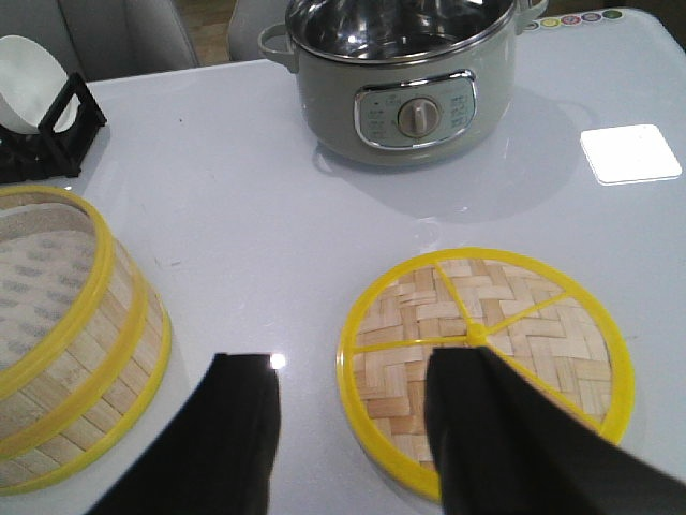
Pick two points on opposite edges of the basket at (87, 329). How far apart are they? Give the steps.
True size: about 20.5 cm
Opposite edges: (85, 202), (85, 466)
Size in the image = 466 - 202 = 264 px
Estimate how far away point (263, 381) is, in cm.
9.7
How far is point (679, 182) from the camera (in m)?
0.522
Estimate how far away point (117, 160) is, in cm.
67.7
